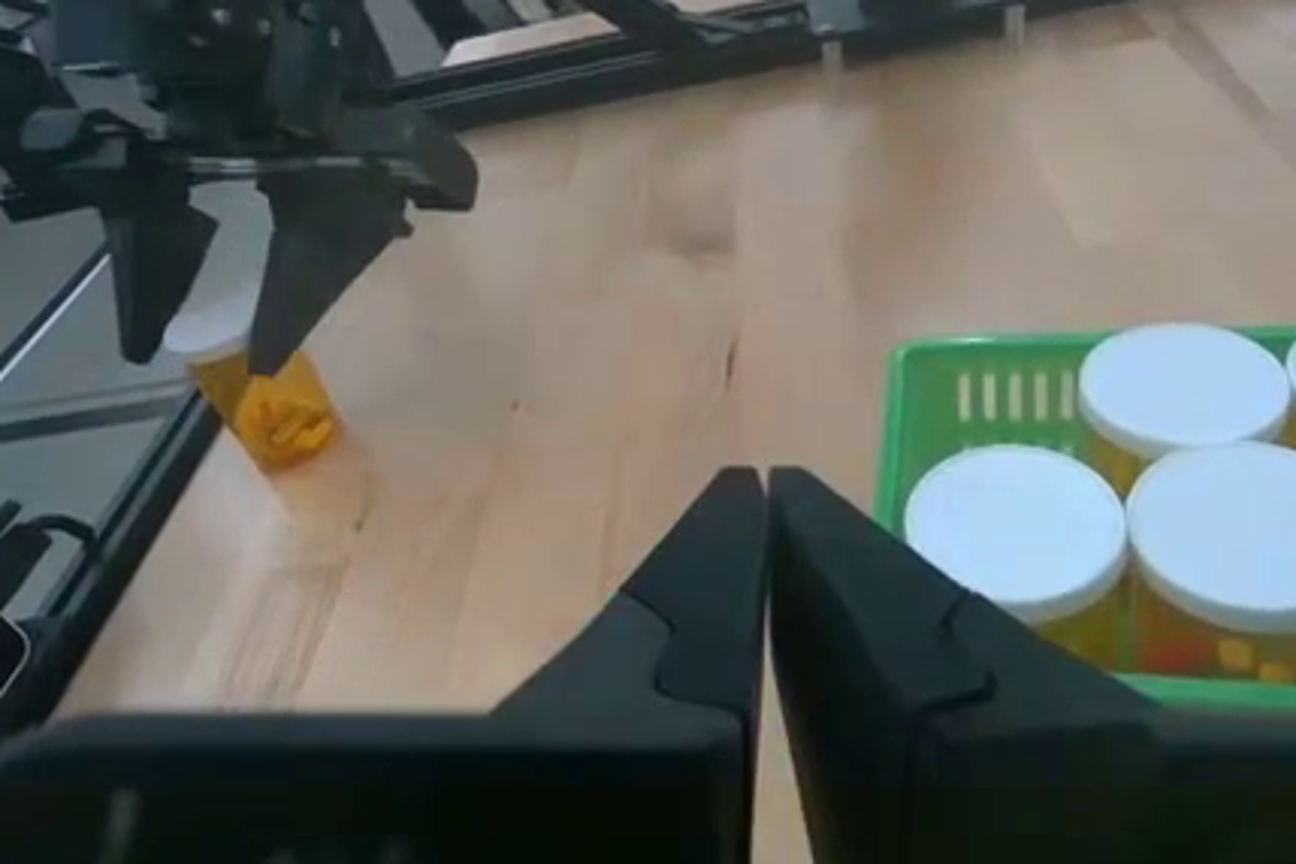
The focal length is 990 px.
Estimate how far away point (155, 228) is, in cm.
38.4
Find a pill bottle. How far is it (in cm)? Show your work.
Pixel: (1179, 388)
Endpoints: (1090, 425), (1274, 357)
Apparent size = sqrt((1274 - 1090)^2 + (425 - 357)^2) = 196 px
True size ≈ 4.7 cm
Distance from the camera = focal length * true size / apparent size = 990 * 4.7 / 196 = 23.7 cm
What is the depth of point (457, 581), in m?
0.33
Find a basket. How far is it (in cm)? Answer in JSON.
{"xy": [986, 388], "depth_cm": 28.0}
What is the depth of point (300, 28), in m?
0.37
